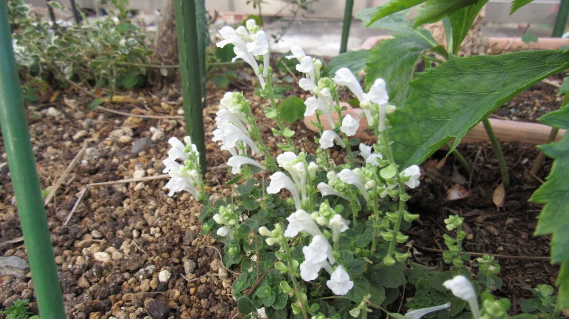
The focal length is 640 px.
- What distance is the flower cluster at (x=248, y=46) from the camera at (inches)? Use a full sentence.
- The camera is separated from the flower cluster at (x=248, y=46) by 11.7 in.
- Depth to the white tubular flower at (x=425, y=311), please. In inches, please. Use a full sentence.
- Looking through the camera, the white tubular flower at (x=425, y=311) is about 11.4 in away.
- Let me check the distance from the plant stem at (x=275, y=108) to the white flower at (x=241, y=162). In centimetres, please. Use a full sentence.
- The direct distance between the plant stem at (x=275, y=108) and the white flower at (x=241, y=162) works out to 3.8 cm.
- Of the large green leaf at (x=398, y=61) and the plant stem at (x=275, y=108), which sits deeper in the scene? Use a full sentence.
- Comparing the large green leaf at (x=398, y=61) with the plant stem at (x=275, y=108), the object at greater depth is the large green leaf.
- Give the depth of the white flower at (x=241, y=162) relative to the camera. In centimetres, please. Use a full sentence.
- The distance between the lens and the white flower at (x=241, y=162) is 33.7 cm.
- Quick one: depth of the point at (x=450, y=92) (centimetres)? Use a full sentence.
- The point at (x=450, y=92) lies at roughly 31.3 cm from the camera.
